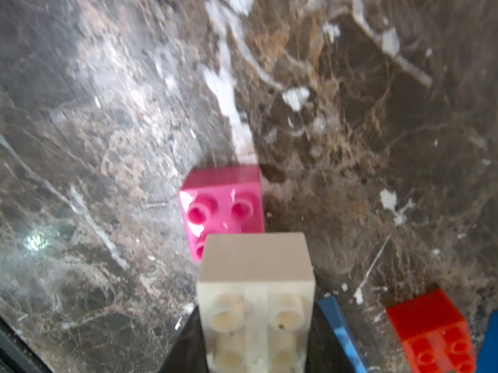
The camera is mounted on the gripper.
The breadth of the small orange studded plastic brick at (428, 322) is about 3.2 cm.
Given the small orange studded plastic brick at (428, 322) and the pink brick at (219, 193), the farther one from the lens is the small orange studded plastic brick.
